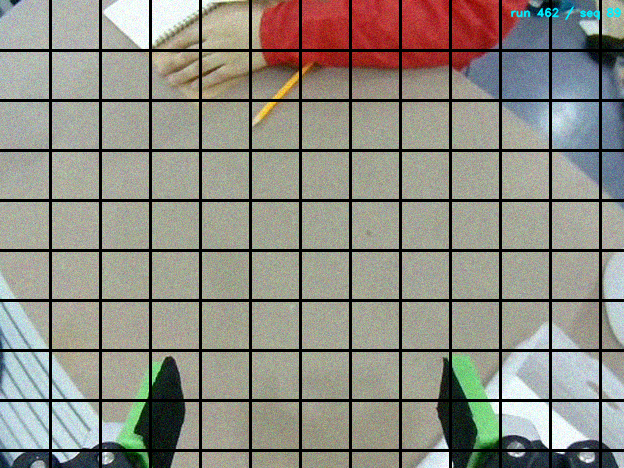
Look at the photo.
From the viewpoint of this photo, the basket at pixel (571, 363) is 377 mm away.
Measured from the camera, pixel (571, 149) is 1532 mm away.
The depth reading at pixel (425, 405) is 426 mm.
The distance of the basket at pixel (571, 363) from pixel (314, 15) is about 476 mm.
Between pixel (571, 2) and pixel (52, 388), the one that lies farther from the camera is pixel (571, 2).
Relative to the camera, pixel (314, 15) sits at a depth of 514 mm.
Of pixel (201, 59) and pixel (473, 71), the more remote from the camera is pixel (473, 71).
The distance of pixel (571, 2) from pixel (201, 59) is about 2048 mm.
